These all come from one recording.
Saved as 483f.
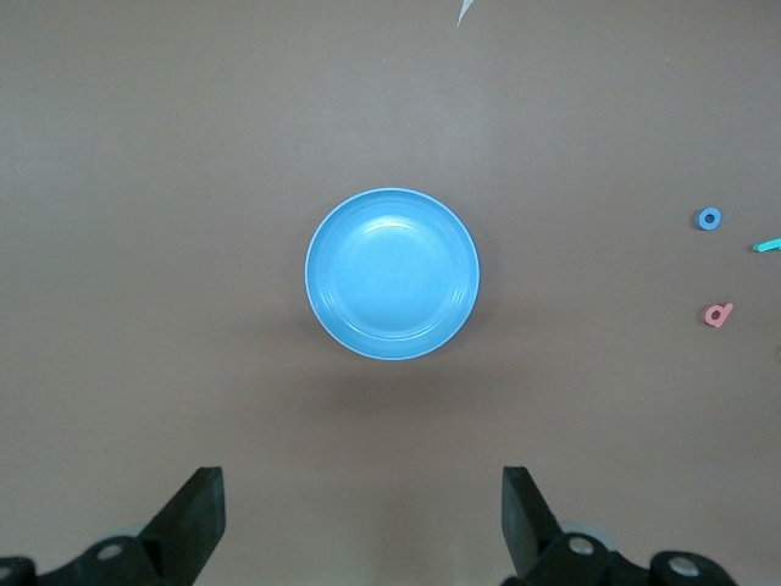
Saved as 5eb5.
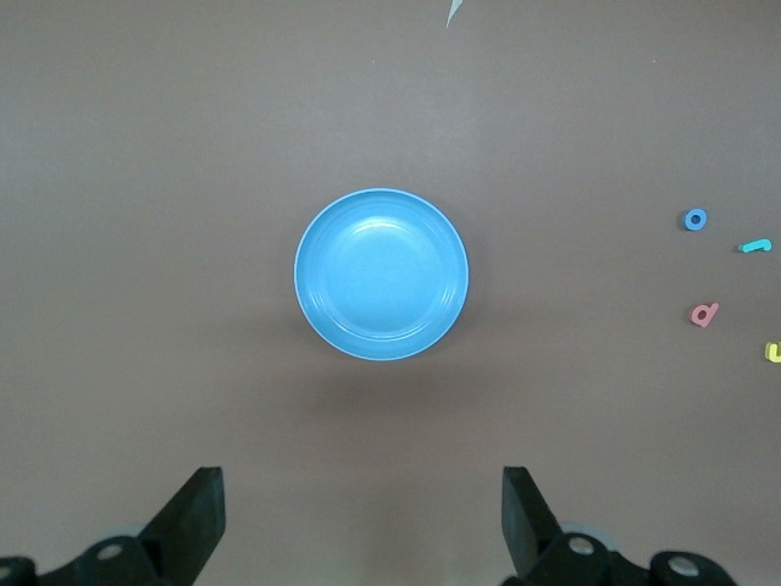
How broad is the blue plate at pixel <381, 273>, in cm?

19.9 cm

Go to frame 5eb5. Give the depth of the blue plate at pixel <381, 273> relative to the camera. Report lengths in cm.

55.2 cm

